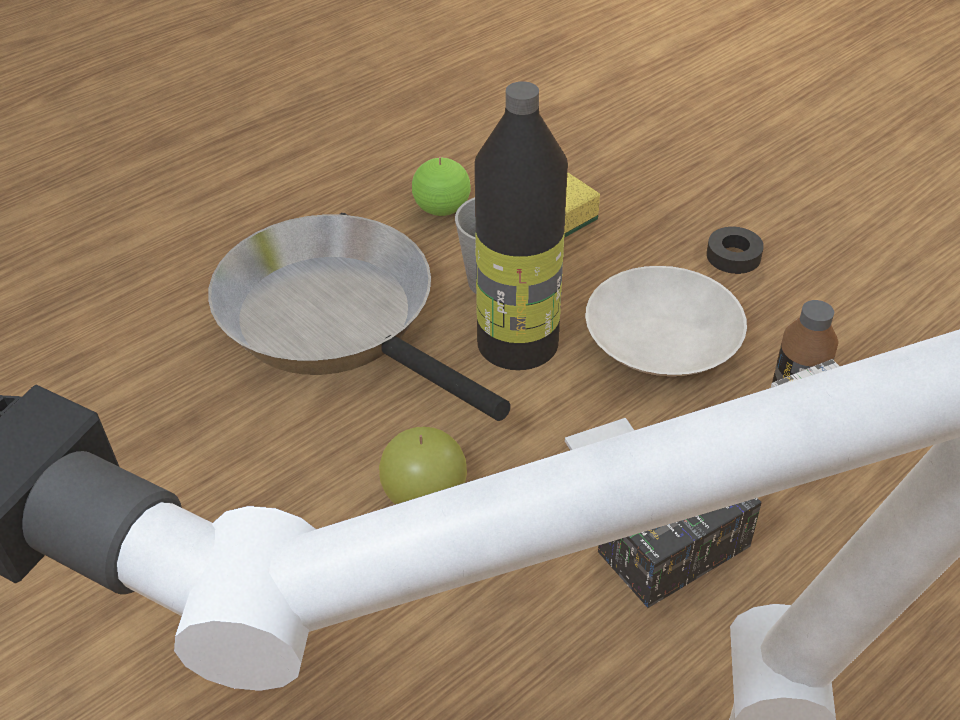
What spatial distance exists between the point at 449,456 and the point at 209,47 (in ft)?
3.025

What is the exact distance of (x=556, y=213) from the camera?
1116 millimetres

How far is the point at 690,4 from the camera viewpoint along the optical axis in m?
1.796

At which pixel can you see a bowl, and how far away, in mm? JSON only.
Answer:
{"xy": [666, 320], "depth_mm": 1289}

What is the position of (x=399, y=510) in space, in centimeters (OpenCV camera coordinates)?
(-4.0, 7.5, 59.0)

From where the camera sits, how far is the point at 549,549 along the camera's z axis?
0.574m

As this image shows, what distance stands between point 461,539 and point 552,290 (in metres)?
0.636

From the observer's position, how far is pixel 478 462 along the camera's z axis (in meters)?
1.153

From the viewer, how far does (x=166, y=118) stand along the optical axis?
1588 millimetres

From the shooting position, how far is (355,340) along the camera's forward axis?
127.1cm

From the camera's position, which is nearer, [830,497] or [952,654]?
[952,654]

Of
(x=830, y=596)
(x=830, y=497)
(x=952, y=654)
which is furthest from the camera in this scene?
(x=830, y=497)

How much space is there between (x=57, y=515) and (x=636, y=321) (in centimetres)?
78.4

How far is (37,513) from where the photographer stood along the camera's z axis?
0.627 metres

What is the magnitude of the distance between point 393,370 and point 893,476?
1.677 ft

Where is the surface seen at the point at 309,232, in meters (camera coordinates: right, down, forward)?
(-0.197, -0.147, 1.362)

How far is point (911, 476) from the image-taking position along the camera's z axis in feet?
2.117
